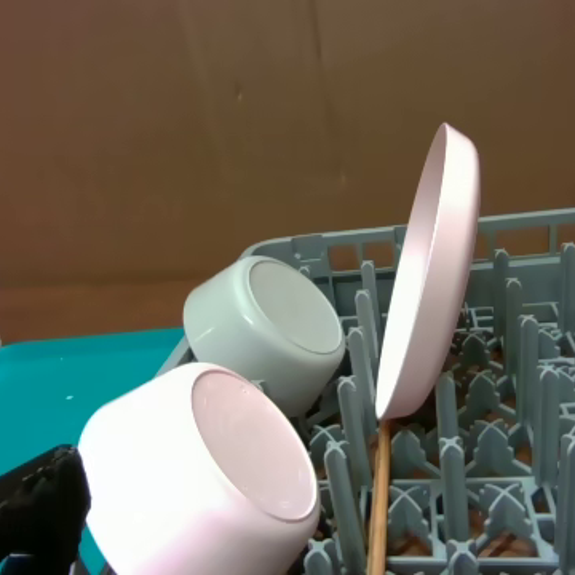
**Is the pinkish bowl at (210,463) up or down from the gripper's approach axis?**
down

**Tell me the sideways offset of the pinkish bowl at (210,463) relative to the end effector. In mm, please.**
48 to the left

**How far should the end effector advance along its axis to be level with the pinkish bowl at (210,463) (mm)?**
82

